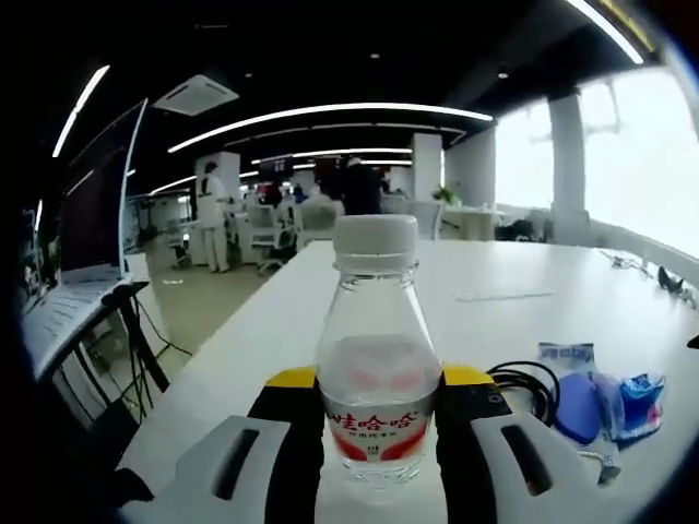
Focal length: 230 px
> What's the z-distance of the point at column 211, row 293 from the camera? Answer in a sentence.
From the lens, the point at column 211, row 293 is about 2217 mm away.
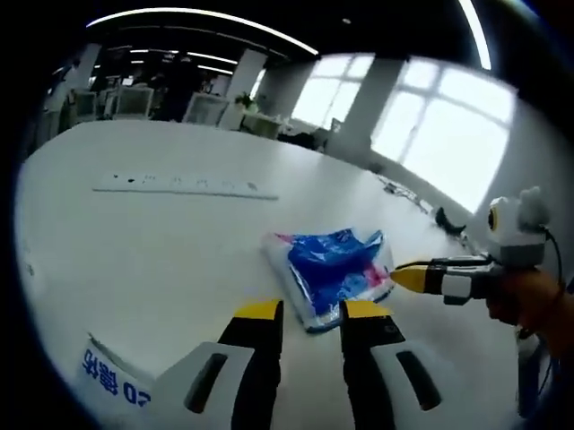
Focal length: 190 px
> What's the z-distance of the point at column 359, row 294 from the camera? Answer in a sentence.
From the lens, the point at column 359, row 294 is about 174 mm away.
